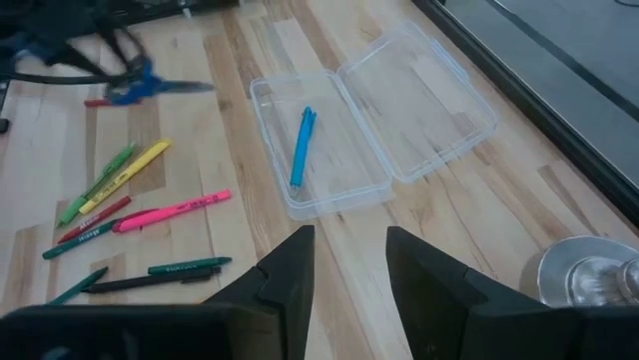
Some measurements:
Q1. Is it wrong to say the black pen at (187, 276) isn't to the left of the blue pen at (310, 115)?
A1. yes

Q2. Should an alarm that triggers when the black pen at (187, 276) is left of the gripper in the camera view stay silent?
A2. no

